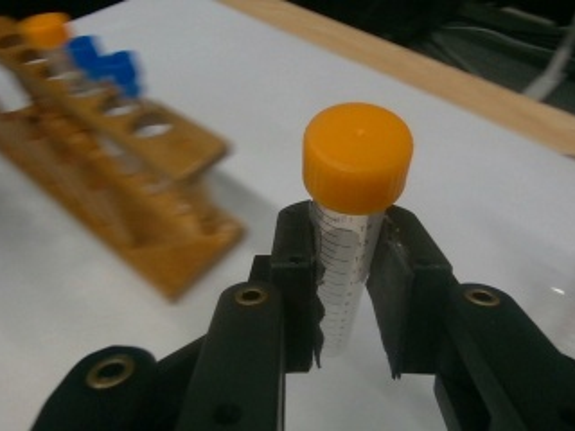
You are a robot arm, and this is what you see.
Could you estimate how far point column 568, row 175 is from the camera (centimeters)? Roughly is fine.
30
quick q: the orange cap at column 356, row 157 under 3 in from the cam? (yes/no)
Yes.
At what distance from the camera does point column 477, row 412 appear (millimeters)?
65
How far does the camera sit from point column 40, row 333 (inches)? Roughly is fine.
9
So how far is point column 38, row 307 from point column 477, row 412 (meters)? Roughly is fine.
0.26
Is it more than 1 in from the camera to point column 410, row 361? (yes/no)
Yes.
